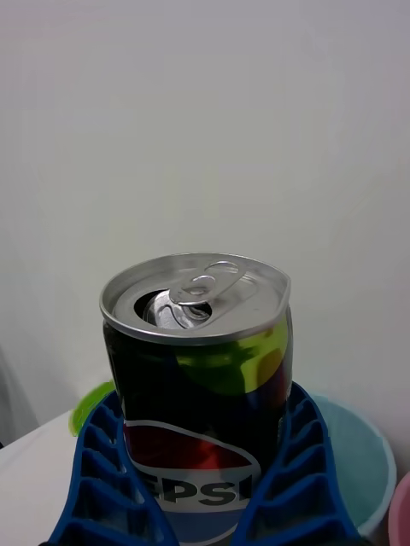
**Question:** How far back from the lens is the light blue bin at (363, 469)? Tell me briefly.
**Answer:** The light blue bin at (363, 469) sits 27.0 cm from the camera.

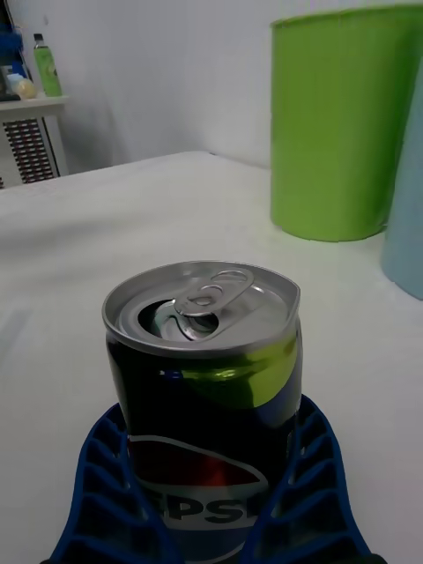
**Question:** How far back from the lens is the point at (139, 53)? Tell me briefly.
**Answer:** The point at (139, 53) sits 96.5 cm from the camera.

